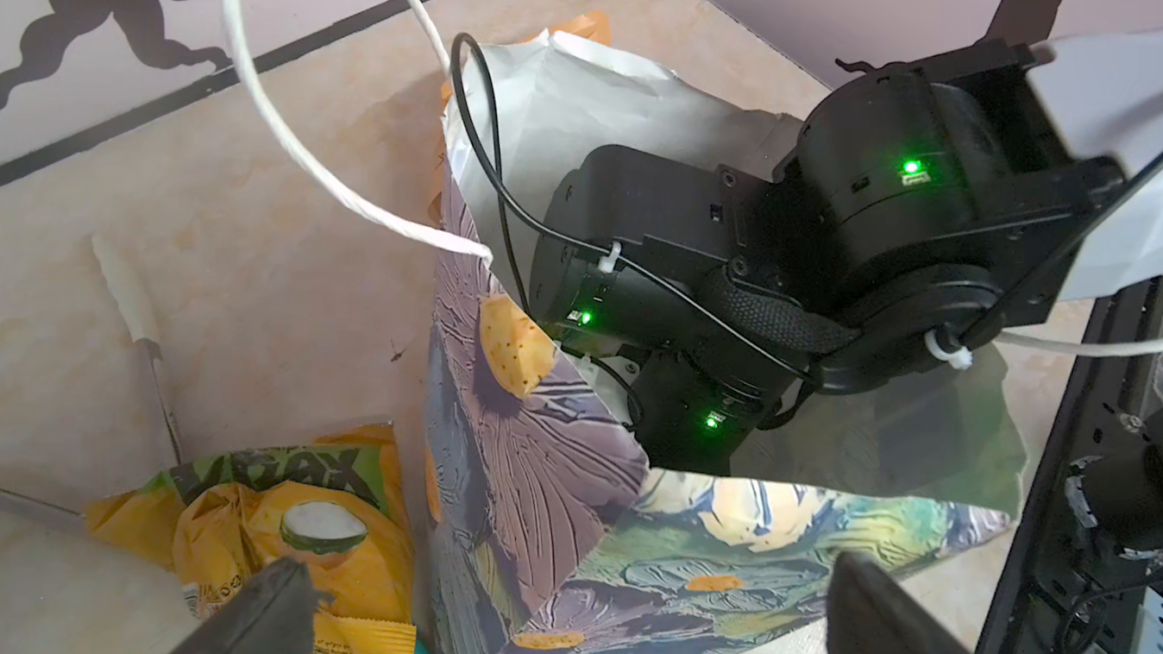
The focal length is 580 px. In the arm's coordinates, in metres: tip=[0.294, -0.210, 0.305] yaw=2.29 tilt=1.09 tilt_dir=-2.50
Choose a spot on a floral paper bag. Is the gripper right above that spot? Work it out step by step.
Floral paper bag: pixel (622, 556)
Where the gripper would land: (507, 645)
Offset right in the image ~ 0.022 m
Offset up in the image ~ 0.014 m
Image right, in the arm's axes = (cos(yaw), sin(yaw)) = (cos(2.29), sin(2.29)) = (-0.659, 0.752)
Image up, in the arm's axes = (-sin(yaw), cos(yaw)) = (-0.752, -0.659)
Move = offset right * image right + offset up * image up = 0.022 * (-0.659, 0.752) + 0.014 * (-0.752, -0.659) = (-0.025, 0.007) m
New position = tip + move = (0.294, -0.210) + (-0.025, 0.007) = (0.269, -0.203) m
Length of the move = sqrt((-0.025)**2 + 0.007**2) = 0.026 m
Lined up (within 0.02 m)? 0.026 >= 0.02, so no
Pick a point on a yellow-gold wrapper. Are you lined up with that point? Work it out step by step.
Yellow-gold wrapper: pixel (263, 522)
Where the gripper would land: (507, 645)
Offset right in the image ~ -0.114 m
Offset up in the image ~ 0.053 m
Image right, in the arm's axes = (cos(yaw), sin(yaw)) = (cos(2.29), sin(2.29)) = (-0.659, 0.752)
Image up, in the arm's axes = (-sin(yaw), cos(yaw)) = (-0.752, -0.659)
Move = offset right * image right + offset up * image up = -0.114 * (-0.659, 0.752) + 0.053 * (-0.752, -0.659) = (0.035, -0.121) m
New position = tip + move = (0.294, -0.210) + (0.035, -0.121) = (0.329, -0.331) m
Length of the move = sqrt(0.035**2 + (-0.121)**2) = 0.126 m
Lined up (within 0.02 m)? 0.126 >= 0.02, so no
